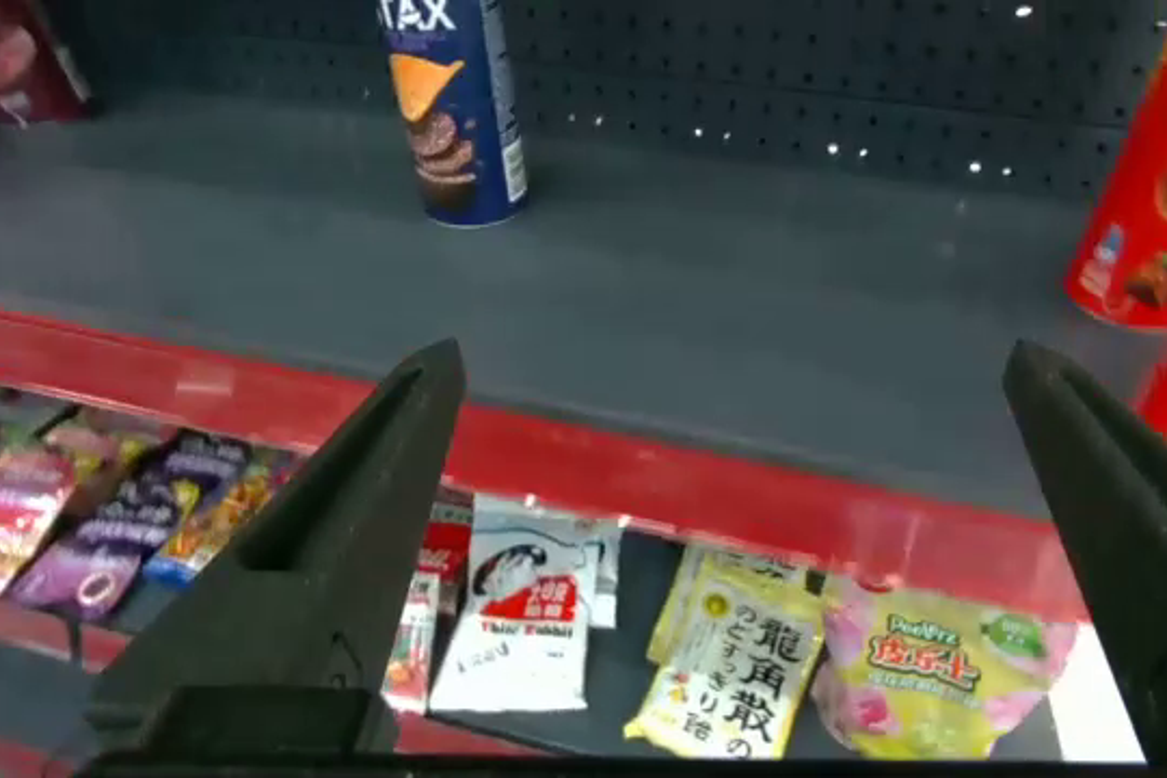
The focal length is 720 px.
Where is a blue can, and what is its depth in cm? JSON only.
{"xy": [446, 35], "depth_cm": 35.8}
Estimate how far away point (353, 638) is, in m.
0.08
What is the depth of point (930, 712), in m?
0.56
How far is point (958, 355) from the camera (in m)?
0.36
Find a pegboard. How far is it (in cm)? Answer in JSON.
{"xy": [973, 94], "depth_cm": 47.8}
